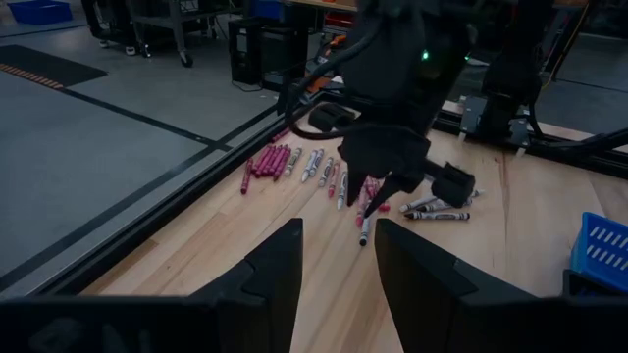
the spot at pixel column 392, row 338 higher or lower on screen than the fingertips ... lower
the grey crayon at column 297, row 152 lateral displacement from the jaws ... left by 0.04 m
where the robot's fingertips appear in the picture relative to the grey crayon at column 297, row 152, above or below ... below
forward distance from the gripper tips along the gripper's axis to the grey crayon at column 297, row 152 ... 0.42 m
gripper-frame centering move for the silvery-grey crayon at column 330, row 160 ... right by 0.01 m and down by 0.09 m
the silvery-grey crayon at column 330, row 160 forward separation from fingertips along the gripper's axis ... 0.40 m
